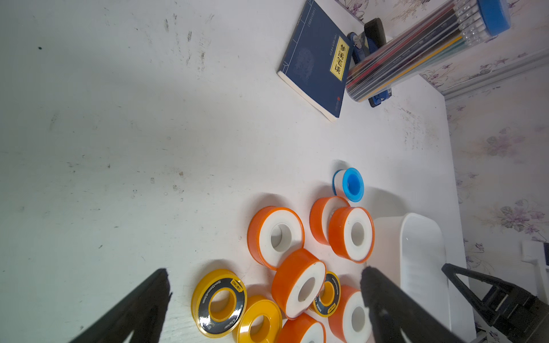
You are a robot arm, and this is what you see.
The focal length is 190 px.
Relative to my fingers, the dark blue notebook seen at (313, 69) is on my right.
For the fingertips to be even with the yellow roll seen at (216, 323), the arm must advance 1.7 in.
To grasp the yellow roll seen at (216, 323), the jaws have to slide left.
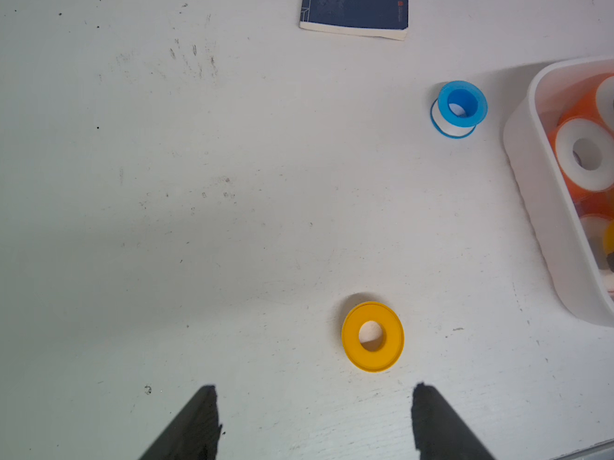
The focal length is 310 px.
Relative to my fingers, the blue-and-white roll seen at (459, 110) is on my right.
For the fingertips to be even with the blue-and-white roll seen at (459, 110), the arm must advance 12.3 in.
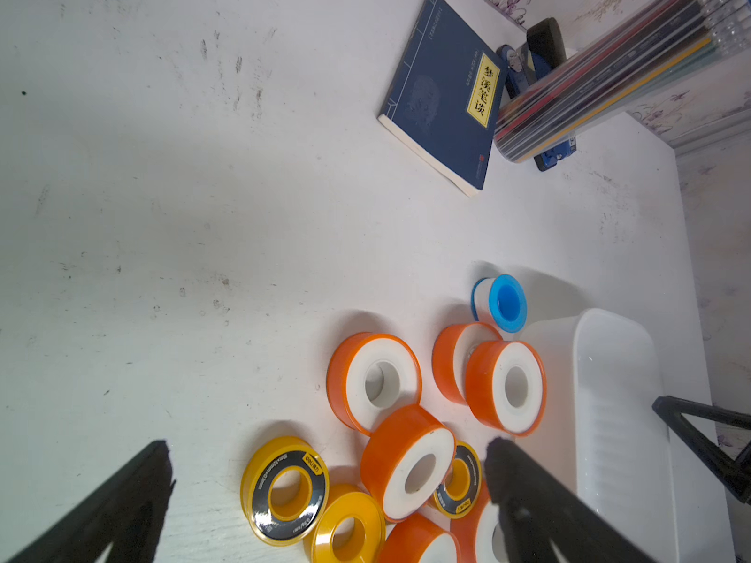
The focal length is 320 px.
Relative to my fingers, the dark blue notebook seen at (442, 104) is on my right.
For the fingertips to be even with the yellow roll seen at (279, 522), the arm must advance 1.9 in.
